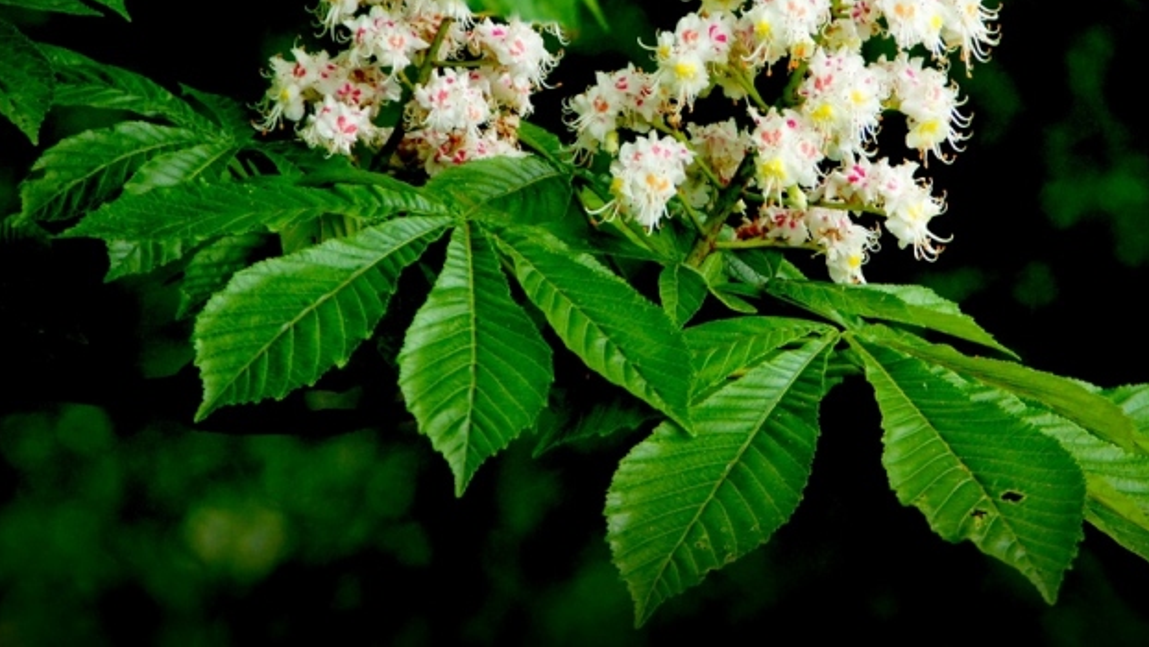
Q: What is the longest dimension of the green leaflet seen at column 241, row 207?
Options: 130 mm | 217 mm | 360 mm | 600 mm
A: 130 mm
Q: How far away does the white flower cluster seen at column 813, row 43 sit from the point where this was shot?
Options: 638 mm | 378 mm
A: 638 mm
